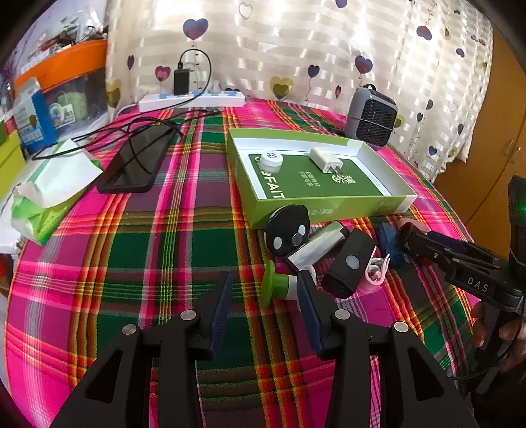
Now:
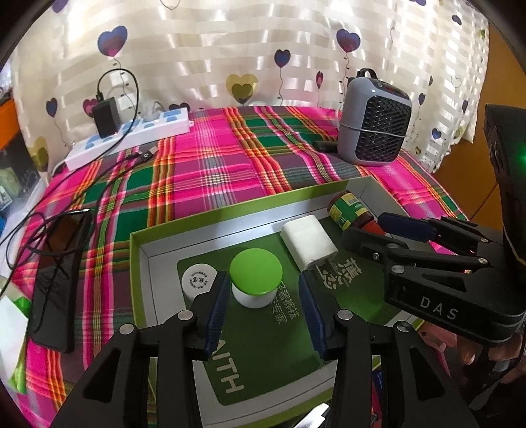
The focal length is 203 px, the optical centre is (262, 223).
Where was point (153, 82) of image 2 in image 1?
[217, 67]
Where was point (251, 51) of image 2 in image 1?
[292, 62]
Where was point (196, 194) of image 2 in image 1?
hidden
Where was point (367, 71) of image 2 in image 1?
[369, 85]
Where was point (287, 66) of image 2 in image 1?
[316, 78]
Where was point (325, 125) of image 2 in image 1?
[338, 123]
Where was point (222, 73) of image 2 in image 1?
[268, 74]
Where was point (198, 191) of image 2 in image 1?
hidden
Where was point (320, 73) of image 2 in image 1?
[338, 87]
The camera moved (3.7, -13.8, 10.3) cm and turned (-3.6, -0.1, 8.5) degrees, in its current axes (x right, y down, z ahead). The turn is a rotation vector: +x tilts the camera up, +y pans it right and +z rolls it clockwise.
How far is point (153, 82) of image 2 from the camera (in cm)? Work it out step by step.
Match in image 1: (217, 67)
Lens distortion: too large to triangulate
Depth by eye ~ 28.2 cm
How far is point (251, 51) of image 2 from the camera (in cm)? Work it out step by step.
Match in image 1: (292, 62)
Lens distortion: too large to triangulate
Depth by eye ~ 29.6 cm
